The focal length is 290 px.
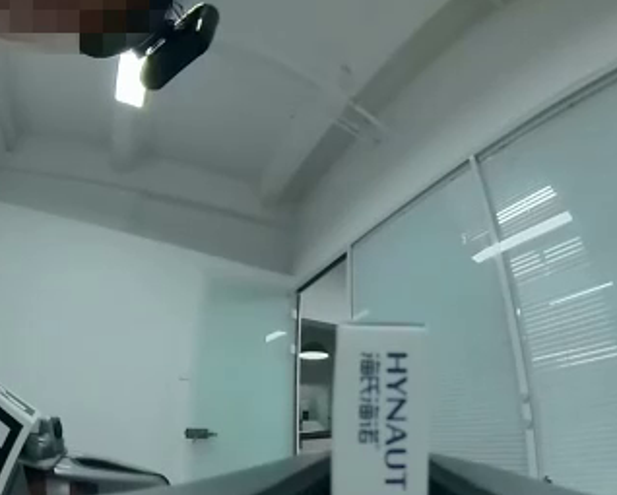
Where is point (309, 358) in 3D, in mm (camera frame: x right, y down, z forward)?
(-18, 1092, 2785)

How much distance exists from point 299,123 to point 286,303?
1707 mm

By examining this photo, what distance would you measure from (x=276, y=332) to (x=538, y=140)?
8.131 ft

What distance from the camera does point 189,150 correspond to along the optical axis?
306.8 centimetres

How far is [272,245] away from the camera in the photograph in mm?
3208

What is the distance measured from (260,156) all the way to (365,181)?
1324mm

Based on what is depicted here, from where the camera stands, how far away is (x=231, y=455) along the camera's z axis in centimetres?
195.6

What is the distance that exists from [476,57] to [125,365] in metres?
3.29

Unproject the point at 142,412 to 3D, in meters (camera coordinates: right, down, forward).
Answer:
(-1.275, 1.128, 1.872)

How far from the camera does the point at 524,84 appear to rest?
4.048 feet

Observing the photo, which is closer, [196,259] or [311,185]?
[196,259]

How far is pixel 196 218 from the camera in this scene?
294.6cm

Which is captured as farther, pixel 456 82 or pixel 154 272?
pixel 154 272

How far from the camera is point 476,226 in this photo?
1.26 meters

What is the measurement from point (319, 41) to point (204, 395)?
2808 mm

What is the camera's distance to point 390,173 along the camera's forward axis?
6.817ft

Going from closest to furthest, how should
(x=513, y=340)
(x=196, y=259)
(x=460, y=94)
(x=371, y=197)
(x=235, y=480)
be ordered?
(x=235, y=480)
(x=513, y=340)
(x=460, y=94)
(x=371, y=197)
(x=196, y=259)

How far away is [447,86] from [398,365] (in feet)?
7.58

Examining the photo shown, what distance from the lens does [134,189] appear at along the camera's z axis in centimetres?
278.8

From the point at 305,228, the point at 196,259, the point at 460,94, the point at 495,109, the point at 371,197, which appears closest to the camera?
the point at 495,109

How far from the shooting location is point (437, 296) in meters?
1.34

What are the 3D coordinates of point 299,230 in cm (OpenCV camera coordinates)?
(-10.0, -19.7, 335.3)

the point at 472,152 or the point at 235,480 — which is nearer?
the point at 235,480
